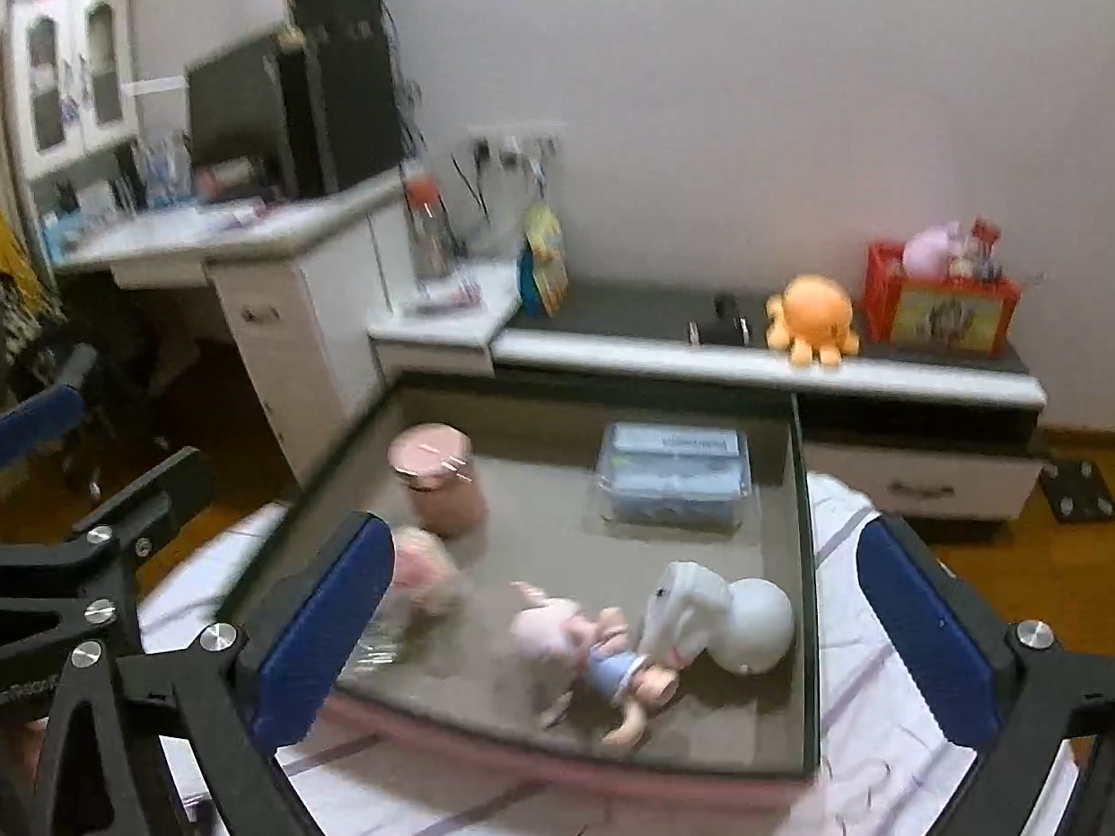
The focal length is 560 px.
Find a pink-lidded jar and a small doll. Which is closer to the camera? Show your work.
Pink-lidded jar: pixel (431, 458), depth ≈ 29.8 cm
Small doll: pixel (575, 648), depth ≈ 20.9 cm
Comparison: 20.9 < 29.8
Closer: small doll
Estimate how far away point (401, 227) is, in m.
1.212
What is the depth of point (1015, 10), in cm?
79.5
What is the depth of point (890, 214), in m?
1.125
